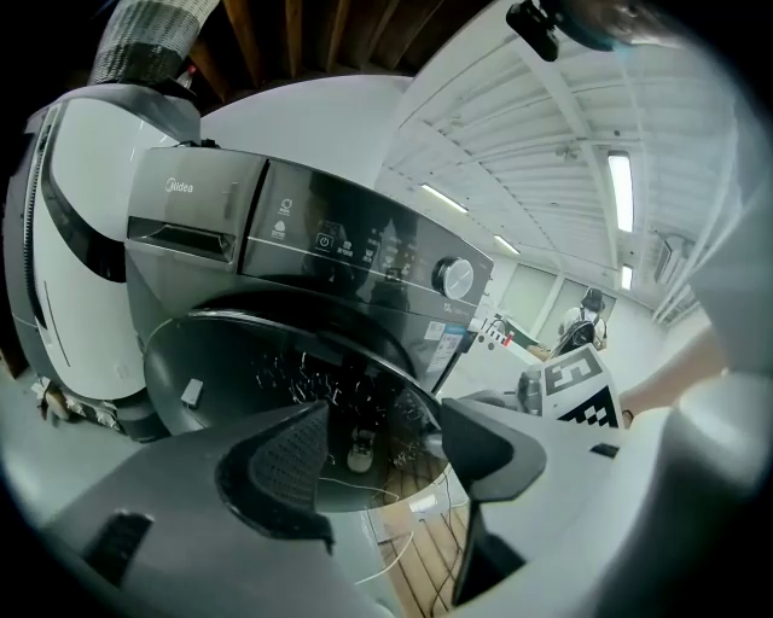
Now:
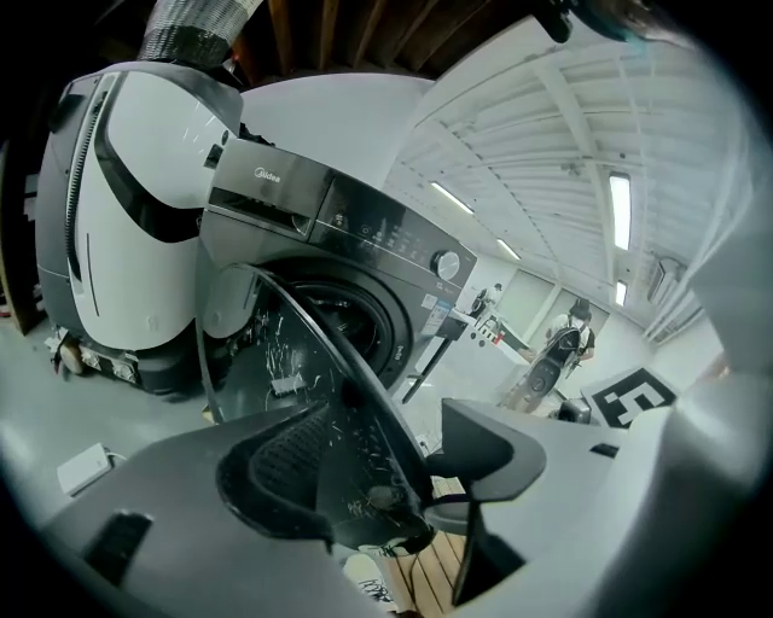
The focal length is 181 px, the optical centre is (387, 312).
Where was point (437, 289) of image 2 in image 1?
[445, 312]
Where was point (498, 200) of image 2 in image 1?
[491, 196]
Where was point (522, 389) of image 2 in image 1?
[541, 390]
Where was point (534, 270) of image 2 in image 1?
[535, 263]
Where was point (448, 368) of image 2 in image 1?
[459, 376]
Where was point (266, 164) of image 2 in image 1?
[180, 173]
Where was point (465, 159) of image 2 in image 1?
[454, 157]
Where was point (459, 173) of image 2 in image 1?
[449, 172]
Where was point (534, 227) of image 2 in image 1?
[531, 219]
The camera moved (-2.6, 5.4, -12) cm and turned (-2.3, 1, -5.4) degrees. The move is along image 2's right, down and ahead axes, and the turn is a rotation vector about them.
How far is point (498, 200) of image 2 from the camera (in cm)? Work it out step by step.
Same point in image 1: (491, 196)
Lens distortion: too large to triangulate
Estimated depth ≈ 294.8 cm
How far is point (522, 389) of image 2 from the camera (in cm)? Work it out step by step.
Same point in image 1: (541, 390)
Lens distortion: too large to triangulate
Estimated depth ≈ 180.9 cm
